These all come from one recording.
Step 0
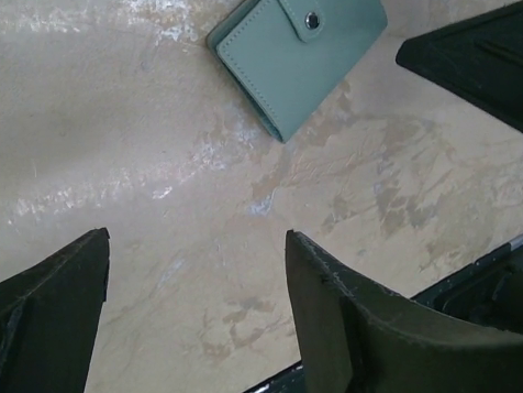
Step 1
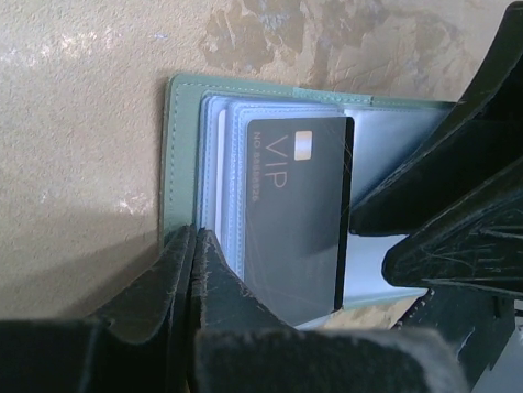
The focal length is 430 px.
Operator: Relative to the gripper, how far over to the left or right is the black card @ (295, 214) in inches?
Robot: right 1.5
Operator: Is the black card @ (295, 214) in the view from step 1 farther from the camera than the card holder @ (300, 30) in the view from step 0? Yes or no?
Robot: no
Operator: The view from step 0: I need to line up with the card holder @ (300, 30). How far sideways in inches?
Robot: right 2.1
